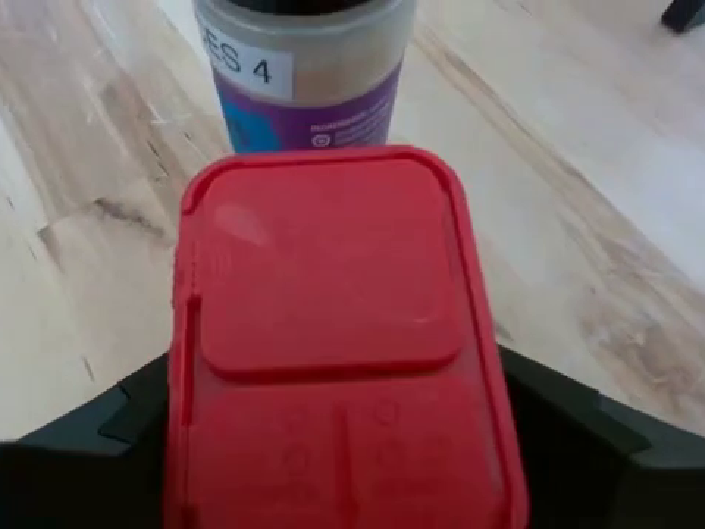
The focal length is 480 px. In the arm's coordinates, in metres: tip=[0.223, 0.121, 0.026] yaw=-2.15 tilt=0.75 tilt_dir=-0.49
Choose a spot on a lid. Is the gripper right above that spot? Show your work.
Lid: pixel (332, 318)
Going straight down, the gripper lands at: (343, 349)
Error right in the image ~ -0.002 m
Error up in the image ~ -0.004 m
Image right, in the arm's axes = (cos(yaw), sin(yaw)) = (cos(-2.15), sin(-2.15)) = (-0.547, -0.837)
Image up, in the arm's axes = (-sin(yaw), cos(yaw)) = (0.837, -0.547)
Move = error right * image right + error up * image up = -0.002 * (-0.547, -0.837) + (-0.004) * (0.837, -0.547) = (-0.002, 0.004) m
Target = tip + move = (0.223, 0.121) + (-0.002, 0.004) = (0.221, 0.125) m
Length of the move = sqrt((-0.002)**2 + 0.004**2) = 0.004 m
Lined up (within 0.02 m)? 0.004 < 0.02, so yes
